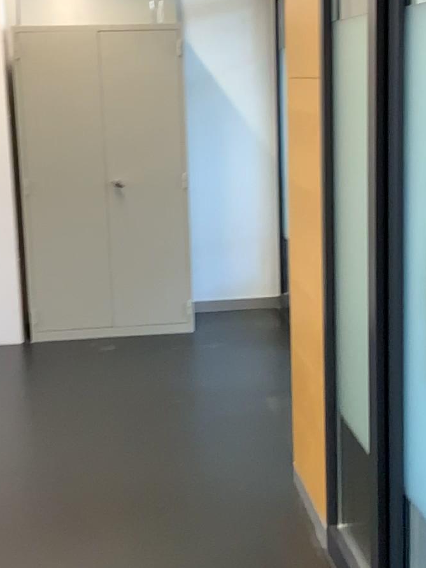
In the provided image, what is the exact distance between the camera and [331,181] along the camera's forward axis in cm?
317

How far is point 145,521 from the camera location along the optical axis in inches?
147

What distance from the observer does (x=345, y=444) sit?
3174mm

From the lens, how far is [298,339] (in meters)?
3.65

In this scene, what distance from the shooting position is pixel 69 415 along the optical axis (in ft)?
16.1

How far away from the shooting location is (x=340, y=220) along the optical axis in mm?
3040

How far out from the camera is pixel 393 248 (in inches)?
98.8
